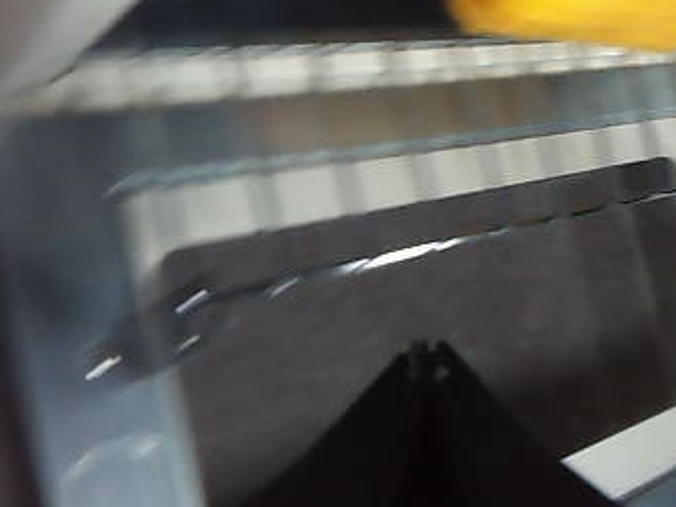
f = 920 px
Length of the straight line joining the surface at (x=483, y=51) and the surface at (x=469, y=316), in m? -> about 0.100m
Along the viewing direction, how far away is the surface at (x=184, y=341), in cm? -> about 27.4cm
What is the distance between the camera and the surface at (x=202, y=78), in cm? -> about 28.2cm
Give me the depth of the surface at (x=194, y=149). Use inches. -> about 11.2in
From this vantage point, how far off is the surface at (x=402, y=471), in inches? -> about 3.9in
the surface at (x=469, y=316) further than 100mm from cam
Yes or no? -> yes
